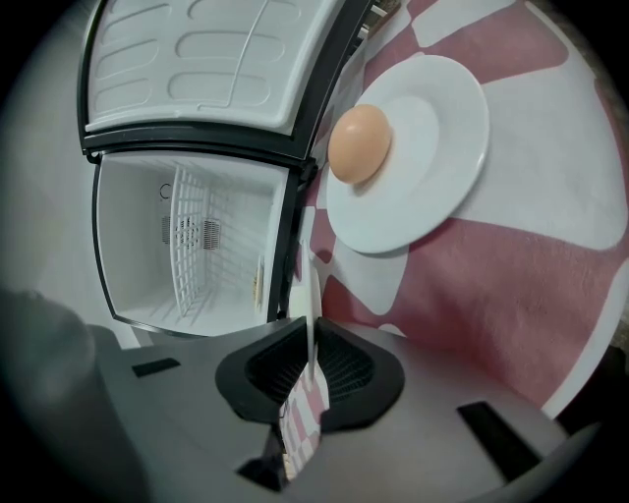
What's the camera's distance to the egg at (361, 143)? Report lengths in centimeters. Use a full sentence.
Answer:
The egg at (361, 143) has a depth from the camera of 8.4 centimetres.
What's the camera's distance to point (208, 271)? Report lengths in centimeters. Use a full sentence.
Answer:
Point (208, 271) has a depth from the camera of 43.8 centimetres.
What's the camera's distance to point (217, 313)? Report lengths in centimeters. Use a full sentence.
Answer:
Point (217, 313) has a depth from the camera of 34.7 centimetres.
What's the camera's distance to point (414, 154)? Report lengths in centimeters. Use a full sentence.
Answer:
Point (414, 154) has a depth from the camera of 7.1 centimetres.
